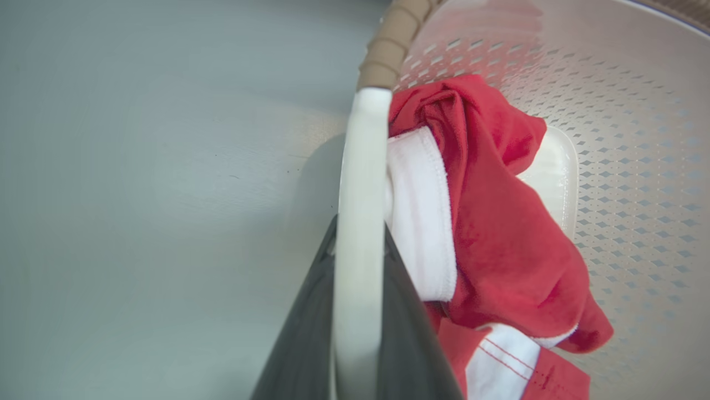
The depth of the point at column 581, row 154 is 264 mm.
